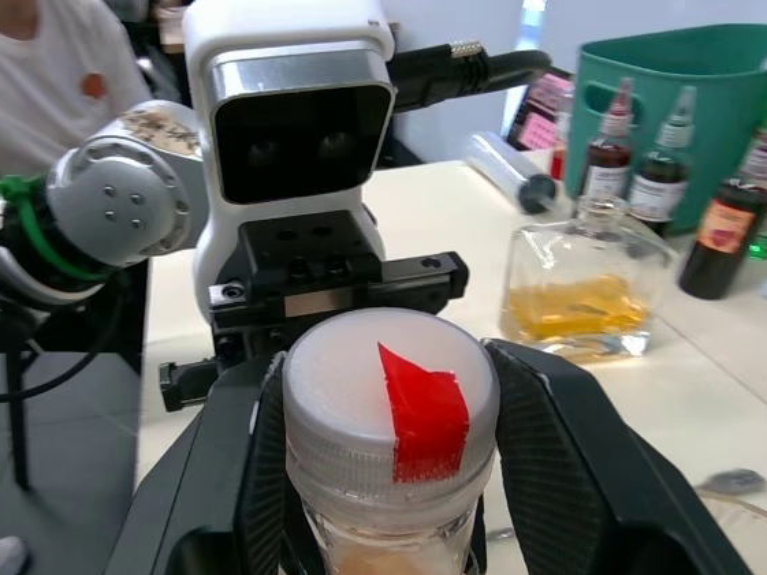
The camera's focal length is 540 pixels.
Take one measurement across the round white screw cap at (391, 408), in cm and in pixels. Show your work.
Physical size ≈ 4.2 cm
Edges: (391, 309), (391, 530)
Apparent size = 530 - 309 = 221 px
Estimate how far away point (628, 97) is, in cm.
44.3
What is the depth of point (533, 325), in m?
0.375
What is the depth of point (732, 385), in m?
0.361
